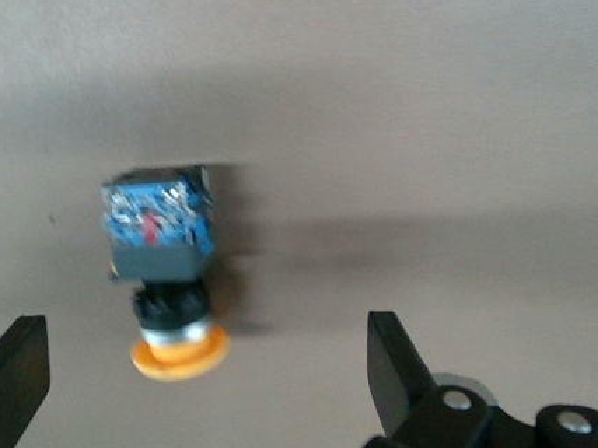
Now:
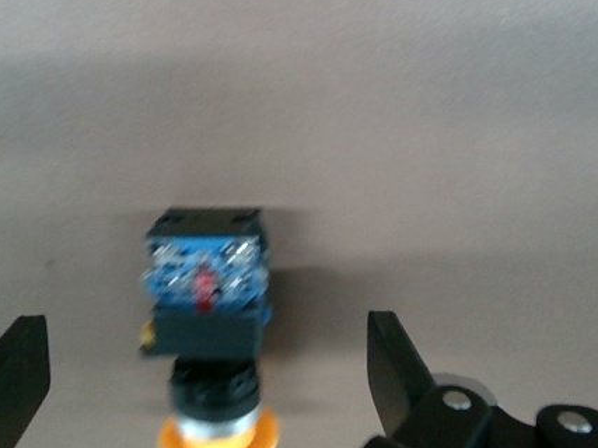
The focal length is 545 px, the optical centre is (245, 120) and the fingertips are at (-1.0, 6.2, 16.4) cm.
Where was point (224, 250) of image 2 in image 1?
[160, 194]
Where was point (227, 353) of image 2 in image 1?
[173, 275]
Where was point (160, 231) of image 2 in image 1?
[112, 183]
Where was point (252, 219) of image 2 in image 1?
[191, 171]
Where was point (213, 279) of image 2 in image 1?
[155, 217]
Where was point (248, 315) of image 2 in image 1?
[187, 244]
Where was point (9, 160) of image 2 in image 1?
[13, 145]
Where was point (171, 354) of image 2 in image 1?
[129, 279]
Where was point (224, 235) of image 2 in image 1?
[158, 182]
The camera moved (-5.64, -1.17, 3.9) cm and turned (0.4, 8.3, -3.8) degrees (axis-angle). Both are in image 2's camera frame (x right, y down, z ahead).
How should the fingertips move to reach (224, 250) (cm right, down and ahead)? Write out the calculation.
Match in image 1: (160, 194)
Lens distortion: small
Corrected for the turn = (160, 194) rotated by (-0.4, -8.3, 3.8) degrees = (71, 192)
Parallax in x = 71 − 224 = -153 px
Pixels from centre = 71 − 245 = -174 px
Depth = (focal length × move right − pixels from centre × move ahead) ÷ parallax = (545 × (-5.64) − (-174) × 3.9) ÷ (-153) = (-3073.8 − (-678.6)) ÷ (-153) = -2395.2 ÷ (-153) = 15.7 cm
Right of the camera = (x − centre x) × depth ÷ focal length = (224 − 245) × 15.7 ÷ 545 = -0.6 cm
Down from the camera = (y − centre y) × depth ÷ focal length = (250 − 120) × 15.7 ÷ 545 = 3.7 cm
From the fingertips = (right, down, depth) − fingertips = (-0.6, 3.7, 15.7) − (-1.0, 6.2, 16.4) = (0.4, -2.5, -0.7) cm
Is that point where the fingertips would close? no
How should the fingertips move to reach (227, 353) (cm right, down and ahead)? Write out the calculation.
Match in image 1: (173, 275)
Lens distortion: small
Corrected for the turn = (173, 275) rotated by (-0.4, -8.3, 3.8) degrees = (80, 276)
Parallax in x = 80 − 227 = -147 px
Pixels from centre = 80 − 245 = -165 px
Depth = (focal length × move right − pixels from centre × move ahead) ÷ parallax = (545 × (-5.64) − (-165) × 3.9) ÷ (-147) = (-3073.8 − (-643.5)) ÷ (-147) = -2430.3 ÷ (-147) = 16.5 cm
Right of the camera = (x − centre x) × depth ÷ focal length = (227 − 245) × 16.5 ÷ 545 = -0.5 cm
Down from the camera = (y − centre y) × depth ÷ focal length = (353 − 120) × 16.5 ÷ 545 = 7.1 cm
From the fingertips = (right, down, depth) − fingertips = (-0.5, 7.1, 16.5) − (-1.0, 6.2, 16.4) = (0.5, 0.9, 0.1) cm
Is that point where the fingertips would close? yes
